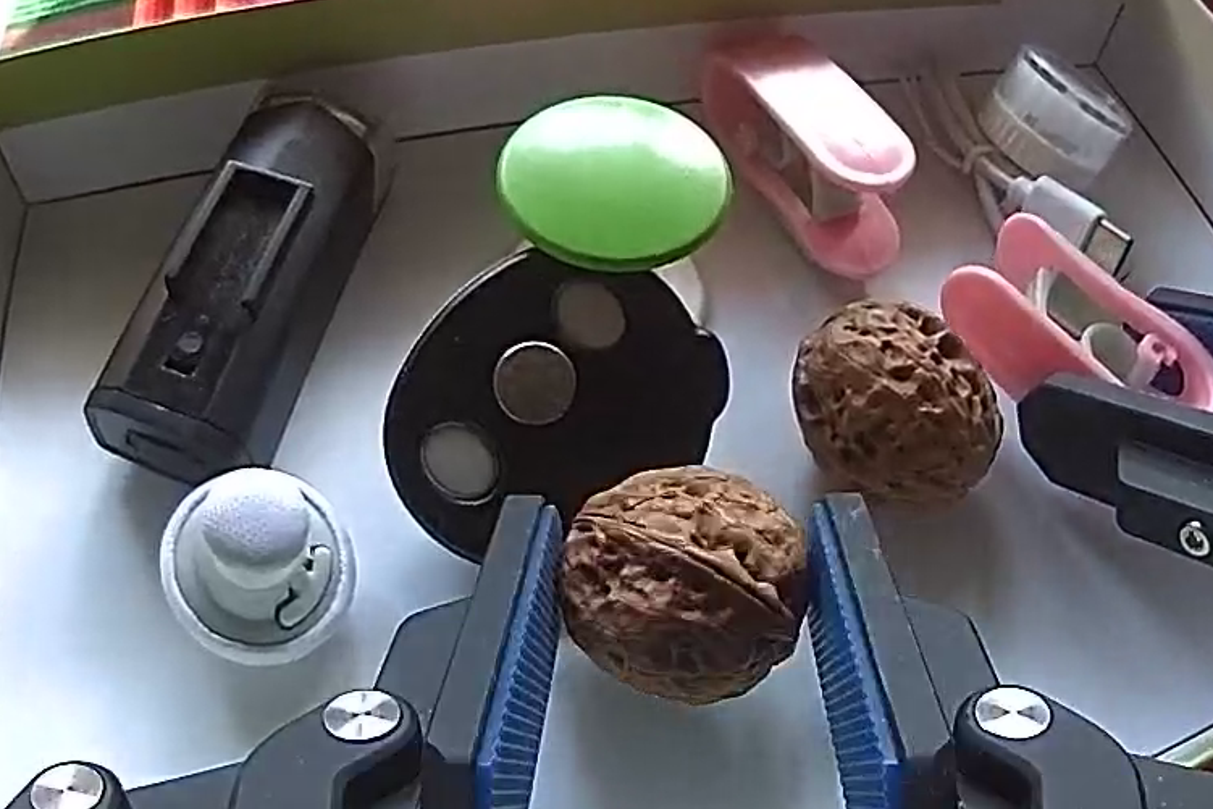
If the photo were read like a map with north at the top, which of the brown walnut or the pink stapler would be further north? The pink stapler.
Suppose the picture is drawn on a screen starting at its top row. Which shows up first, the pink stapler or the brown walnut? The pink stapler.
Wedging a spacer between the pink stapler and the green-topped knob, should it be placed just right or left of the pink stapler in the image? Left.
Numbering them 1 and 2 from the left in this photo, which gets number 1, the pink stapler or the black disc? The black disc.
